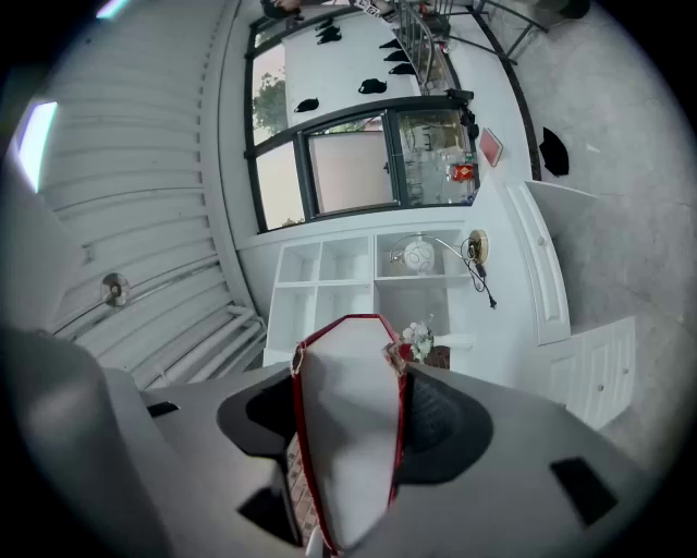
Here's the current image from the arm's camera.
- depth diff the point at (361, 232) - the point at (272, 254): -0.35 m
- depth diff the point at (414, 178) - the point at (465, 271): 0.63 m
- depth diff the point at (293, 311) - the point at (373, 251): 0.28 m
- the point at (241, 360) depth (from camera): 1.43 m
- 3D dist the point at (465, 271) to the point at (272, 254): 1.60 m
